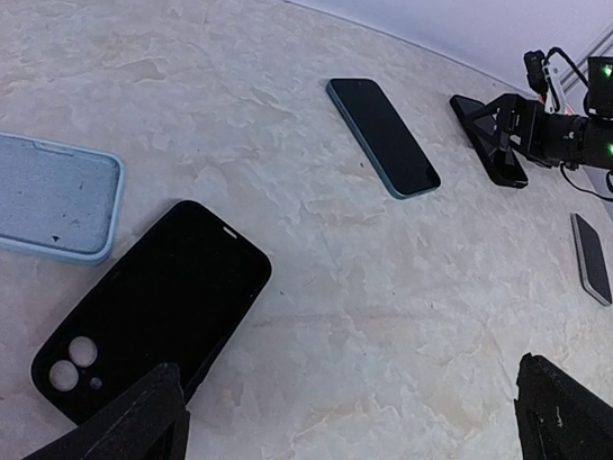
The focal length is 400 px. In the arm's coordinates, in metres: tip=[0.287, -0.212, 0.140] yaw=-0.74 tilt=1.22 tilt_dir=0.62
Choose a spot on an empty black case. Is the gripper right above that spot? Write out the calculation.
Empty black case: pixel (153, 308)
Where the gripper would land: (229, 426)
Gap right in the image ≈ -0.053 m
Gap up in the image ≈ 0.056 m
Image right, in the arm's axes = (cos(yaw), sin(yaw)) = (cos(-0.74), sin(-0.74)) = (0.738, -0.674)
Image up, in the arm's axes = (-sin(yaw), cos(yaw)) = (0.674, 0.738)
Move = gap right × image right + gap up × image up = -0.053 × (0.738, -0.674) + 0.056 × (0.674, 0.738) = (-0.001, 0.077) m
Target = tip + move = (0.287, -0.212) + (-0.001, 0.077) = (0.286, -0.135) m
Distance to move = √((-0.001)² + 0.077²) = 0.077 m
Lined up (within 0.02 m)? 0.077 ≥ 0.02, so no
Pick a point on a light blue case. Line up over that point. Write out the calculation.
Light blue case: pixel (46, 196)
Where the gripper would land: (229, 426)
Gap right in the image ≈ -0.139 m
Gap up in the image ≈ 0.103 m
Image right, in the arm's axes = (cos(yaw), sin(yaw)) = (cos(-0.74), sin(-0.74)) = (0.738, -0.674)
Image up, in the arm's axes = (-sin(yaw), cos(yaw)) = (0.674, 0.738)
Move = gap right × image right + gap up × image up = -0.139 × (0.738, -0.674) + 0.103 × (0.674, 0.738) = (-0.033, 0.170) m
Target = tip + move = (0.287, -0.212) + (-0.033, 0.170) = (0.254, -0.042) m
Distance to move = √((-0.033)² + 0.170²) = 0.173 m
Lined up before moving (within 0.02 m)? 0.173 ≥ 0.02, so no
